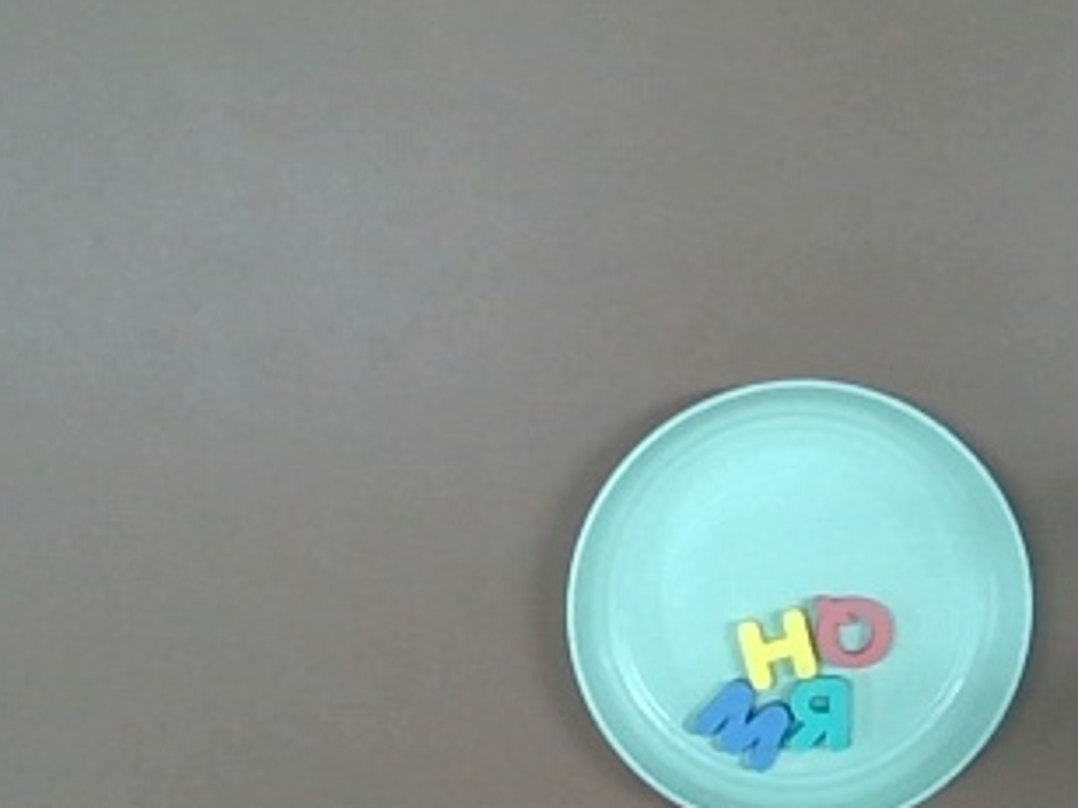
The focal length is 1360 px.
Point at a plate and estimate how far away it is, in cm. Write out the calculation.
Position in the image: (785, 498)
Edge pixels: (568, 608), (1030, 608)
Span in pixels = 1030 - 568 = 462 px
Physical span ~ 19.9 cm
Distance from the camera = focal length * physical span / span in pixels = 1360 * 19.9 / 462 = 58.6 cm
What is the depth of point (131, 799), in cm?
62.7
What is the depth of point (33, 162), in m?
0.583
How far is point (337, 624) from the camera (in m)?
0.613
